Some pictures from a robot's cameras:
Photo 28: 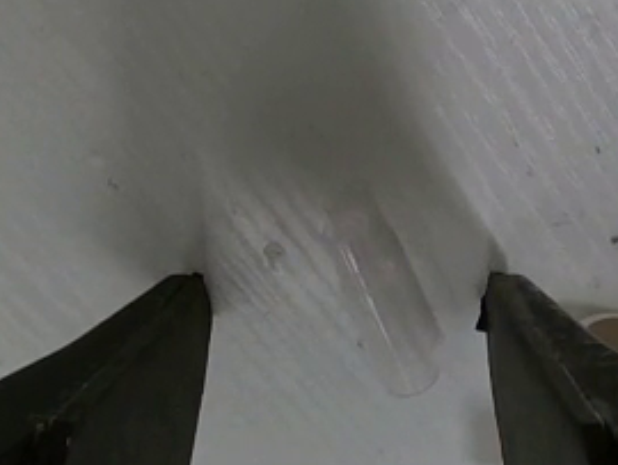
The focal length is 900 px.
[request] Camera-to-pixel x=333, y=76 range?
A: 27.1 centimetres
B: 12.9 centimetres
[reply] B
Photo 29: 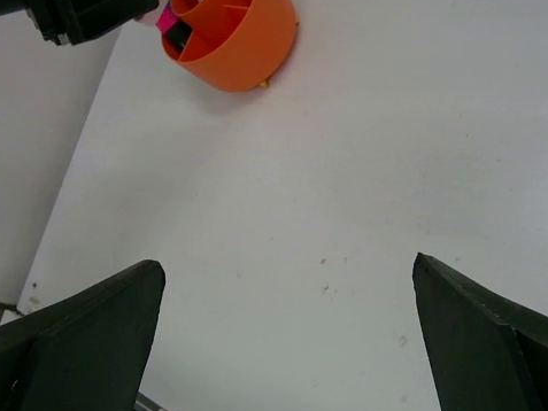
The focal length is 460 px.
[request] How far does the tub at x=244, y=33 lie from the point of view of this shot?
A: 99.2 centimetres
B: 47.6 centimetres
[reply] B
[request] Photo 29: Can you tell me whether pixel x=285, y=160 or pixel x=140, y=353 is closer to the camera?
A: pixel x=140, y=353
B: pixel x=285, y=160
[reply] A
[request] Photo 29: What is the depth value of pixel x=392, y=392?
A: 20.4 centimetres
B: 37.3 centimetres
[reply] B
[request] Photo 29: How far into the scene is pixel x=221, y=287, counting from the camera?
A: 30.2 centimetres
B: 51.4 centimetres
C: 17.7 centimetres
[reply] B
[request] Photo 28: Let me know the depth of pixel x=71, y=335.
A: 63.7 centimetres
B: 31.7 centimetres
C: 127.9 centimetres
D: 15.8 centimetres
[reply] D
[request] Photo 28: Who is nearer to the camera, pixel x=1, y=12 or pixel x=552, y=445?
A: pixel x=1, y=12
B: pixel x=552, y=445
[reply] B
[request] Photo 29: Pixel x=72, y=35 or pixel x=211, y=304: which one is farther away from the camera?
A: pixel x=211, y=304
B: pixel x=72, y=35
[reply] A
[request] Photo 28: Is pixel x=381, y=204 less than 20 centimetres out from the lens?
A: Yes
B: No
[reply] A
